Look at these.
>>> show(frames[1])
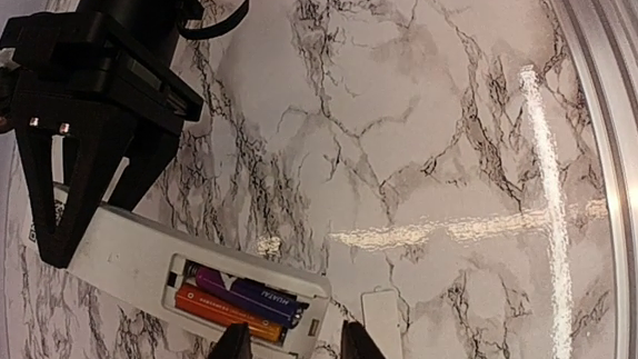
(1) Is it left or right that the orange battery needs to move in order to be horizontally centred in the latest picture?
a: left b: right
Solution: b
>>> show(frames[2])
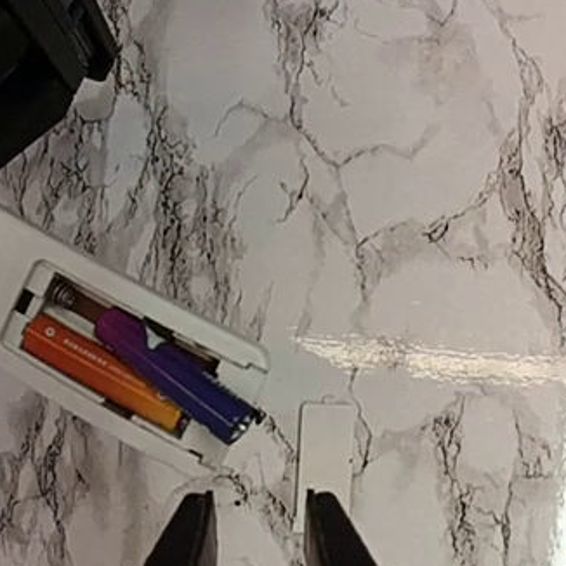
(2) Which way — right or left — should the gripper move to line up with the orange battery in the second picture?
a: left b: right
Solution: a
